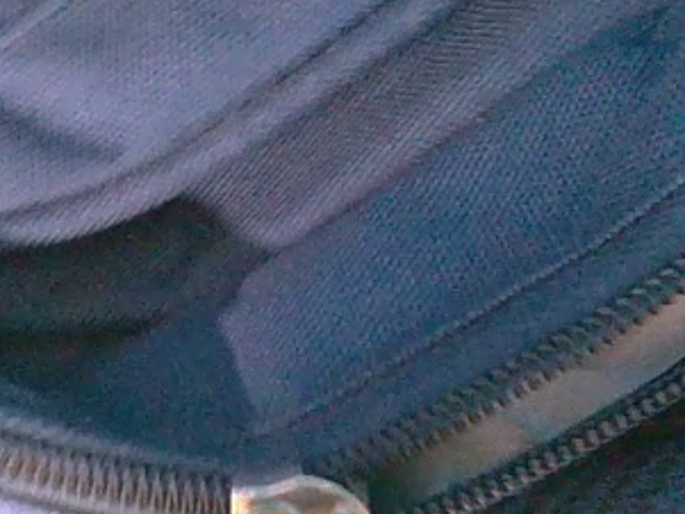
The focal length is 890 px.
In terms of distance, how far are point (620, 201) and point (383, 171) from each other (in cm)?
3.6

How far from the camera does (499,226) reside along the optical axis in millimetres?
140

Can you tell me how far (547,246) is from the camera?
0.452 feet

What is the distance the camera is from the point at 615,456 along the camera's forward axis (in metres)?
0.15

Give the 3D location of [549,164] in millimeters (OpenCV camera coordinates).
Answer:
(31, -14, 140)

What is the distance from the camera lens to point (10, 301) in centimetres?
15.0

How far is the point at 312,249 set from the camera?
145 mm

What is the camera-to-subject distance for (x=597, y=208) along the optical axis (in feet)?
0.45

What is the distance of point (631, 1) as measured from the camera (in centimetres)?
13.9

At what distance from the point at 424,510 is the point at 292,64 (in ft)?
0.23

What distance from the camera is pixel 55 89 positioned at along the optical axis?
139 millimetres

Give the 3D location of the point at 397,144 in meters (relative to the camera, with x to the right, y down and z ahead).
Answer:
(0.008, -0.017, 0.142)

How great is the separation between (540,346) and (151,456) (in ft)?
0.19

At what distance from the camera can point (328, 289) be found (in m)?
0.14

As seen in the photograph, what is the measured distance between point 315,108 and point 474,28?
0.03 metres

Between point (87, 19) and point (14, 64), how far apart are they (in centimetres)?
1.3

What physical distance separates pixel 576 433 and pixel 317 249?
0.167 feet

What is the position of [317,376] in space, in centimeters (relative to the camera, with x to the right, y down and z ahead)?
(-0.4, 1.9, 13.9)
